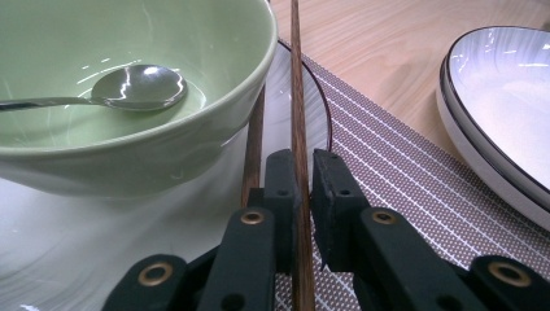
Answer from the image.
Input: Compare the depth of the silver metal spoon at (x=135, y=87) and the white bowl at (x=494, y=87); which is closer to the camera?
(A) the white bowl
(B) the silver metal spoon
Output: B
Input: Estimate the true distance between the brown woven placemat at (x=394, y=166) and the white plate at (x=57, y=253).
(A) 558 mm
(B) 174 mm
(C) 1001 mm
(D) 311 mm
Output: B
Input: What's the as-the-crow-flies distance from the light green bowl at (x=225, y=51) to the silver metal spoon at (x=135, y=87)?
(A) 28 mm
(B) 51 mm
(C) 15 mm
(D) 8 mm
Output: B
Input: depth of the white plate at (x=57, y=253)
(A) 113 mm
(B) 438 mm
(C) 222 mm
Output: A
